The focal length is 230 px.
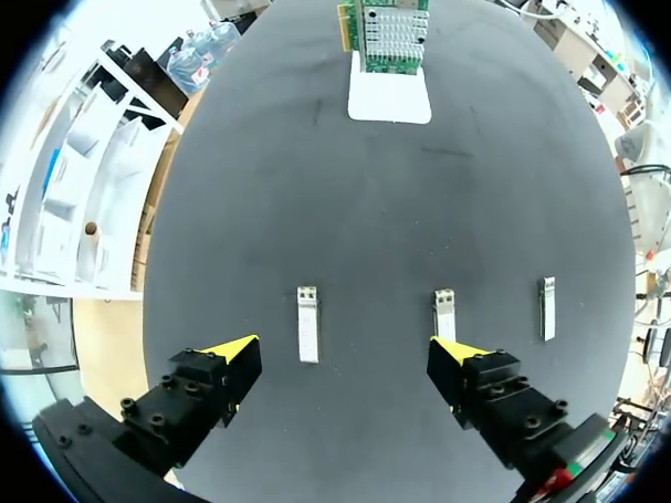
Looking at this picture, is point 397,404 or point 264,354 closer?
point 397,404

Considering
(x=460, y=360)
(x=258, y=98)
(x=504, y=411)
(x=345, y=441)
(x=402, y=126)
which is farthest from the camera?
(x=258, y=98)

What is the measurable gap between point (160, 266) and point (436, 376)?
263 mm

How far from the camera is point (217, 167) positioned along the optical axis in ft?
0.688

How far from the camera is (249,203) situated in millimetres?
196

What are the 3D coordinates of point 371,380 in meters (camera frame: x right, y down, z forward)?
(0.027, 0.099, 0.157)

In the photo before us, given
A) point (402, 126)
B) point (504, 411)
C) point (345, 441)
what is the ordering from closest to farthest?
point (504, 411) < point (345, 441) < point (402, 126)

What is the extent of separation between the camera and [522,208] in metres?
0.162

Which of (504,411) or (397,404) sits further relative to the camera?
(397,404)

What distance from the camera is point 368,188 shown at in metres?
0.183

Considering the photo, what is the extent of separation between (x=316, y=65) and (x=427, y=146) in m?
0.177

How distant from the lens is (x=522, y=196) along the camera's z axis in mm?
163

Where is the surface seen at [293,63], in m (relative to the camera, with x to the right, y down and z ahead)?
(-0.057, -0.246, 0.227)

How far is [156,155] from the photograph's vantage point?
3.383 feet

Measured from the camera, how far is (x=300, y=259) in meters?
0.181

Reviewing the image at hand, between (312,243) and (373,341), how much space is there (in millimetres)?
88

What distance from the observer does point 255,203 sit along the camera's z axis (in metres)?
0.195

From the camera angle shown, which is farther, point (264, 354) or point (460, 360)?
point (264, 354)

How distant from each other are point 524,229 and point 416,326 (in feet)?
0.441

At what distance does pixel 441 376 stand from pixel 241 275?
16.6cm

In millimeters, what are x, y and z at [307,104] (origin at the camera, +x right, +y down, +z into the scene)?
(-30, -154, 209)

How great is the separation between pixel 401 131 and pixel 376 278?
13.6cm

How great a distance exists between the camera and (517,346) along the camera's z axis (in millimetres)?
142
